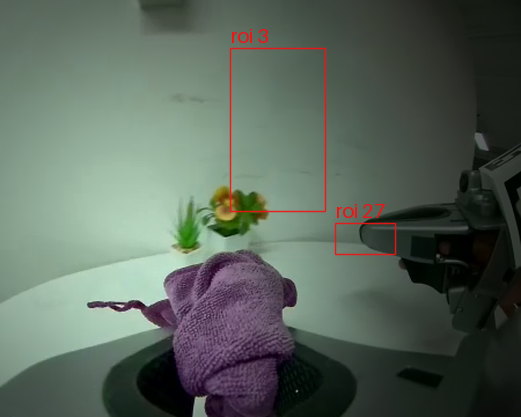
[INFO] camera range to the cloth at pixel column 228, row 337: 56 mm
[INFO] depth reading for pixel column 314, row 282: 315 mm
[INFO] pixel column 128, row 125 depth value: 269 mm
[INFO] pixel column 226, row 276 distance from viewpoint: 87 mm
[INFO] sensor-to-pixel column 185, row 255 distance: 279 mm
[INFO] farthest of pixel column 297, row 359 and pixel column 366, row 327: pixel column 366, row 327
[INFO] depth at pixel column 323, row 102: 412 mm
